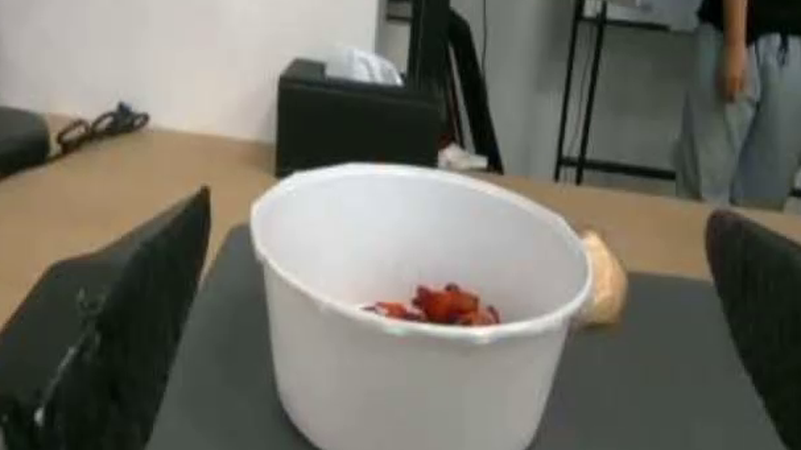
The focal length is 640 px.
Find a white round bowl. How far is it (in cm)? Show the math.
Position in the image: (417, 404)
Opposite edges: (269, 325), (569, 325)
Span in pixels = 569 - 269 = 300 px
Physical span ≈ 17.8 cm
Distance from the camera = focal length × physical span / span in pixels = 640 × 17.8 / 300 = 38.0 cm
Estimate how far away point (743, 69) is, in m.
2.107
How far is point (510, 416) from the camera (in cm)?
37.9
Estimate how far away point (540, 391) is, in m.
0.393
